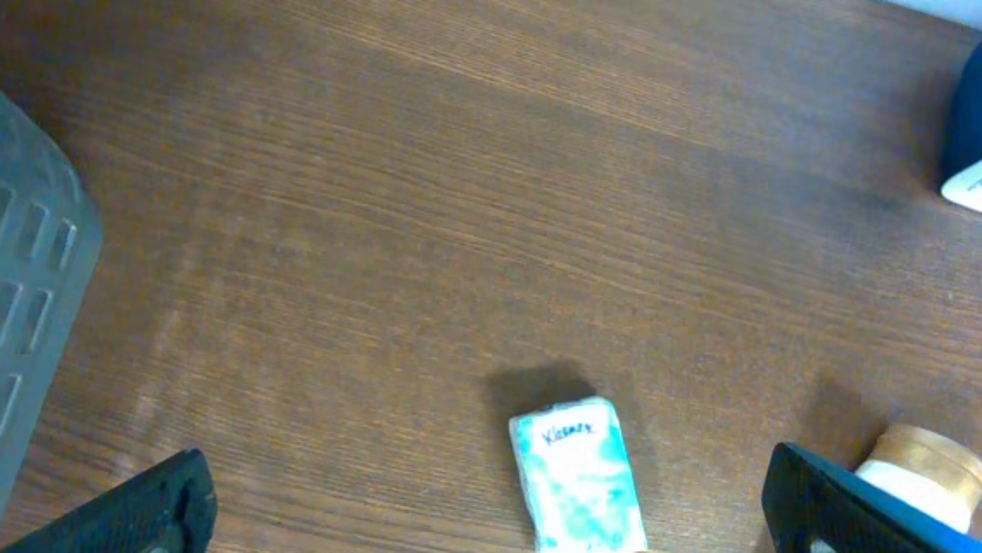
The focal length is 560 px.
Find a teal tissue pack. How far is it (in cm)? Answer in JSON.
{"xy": [566, 439], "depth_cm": 27.9}
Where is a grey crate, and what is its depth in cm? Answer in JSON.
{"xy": [18, 211], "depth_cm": 21.2}
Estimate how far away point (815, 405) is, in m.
0.328
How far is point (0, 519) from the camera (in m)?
0.264
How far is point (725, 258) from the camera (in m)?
0.340
